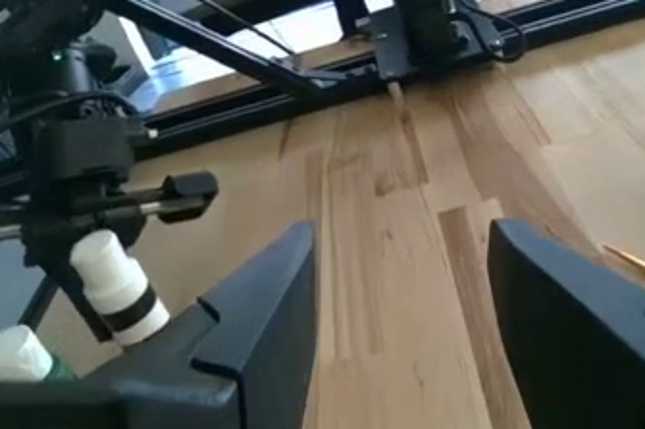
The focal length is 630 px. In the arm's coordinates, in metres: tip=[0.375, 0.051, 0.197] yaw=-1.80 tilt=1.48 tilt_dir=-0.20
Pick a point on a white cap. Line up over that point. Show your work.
White cap: at (16, 358)
Spot straight below the gripper: below the image
Error right in the image ≈ -0.211 m
Error up in the image ≈ 0.125 m
Image right, in the arm's axes = (cos(yaw), sin(yaw)) = (cos(-1.80), sin(-1.80)) = (-0.227, -0.974)
Image up, in the arm's axes = (-sin(yaw), cos(yaw)) = (0.974, -0.227)
Move = error right * image right + error up * image up = -0.211 * (-0.227, -0.974) + 0.125 * (0.974, -0.227) = (0.170, 0.177) m
New position = tip + move = (0.375, 0.051) + (0.170, 0.177) = (0.545, 0.228) m
Length of the move = sqrt(0.170^2 + 0.177^2) = 0.245 m
Lined up to begin with (within 0.02 m)? 0.245 >= 0.02, so no
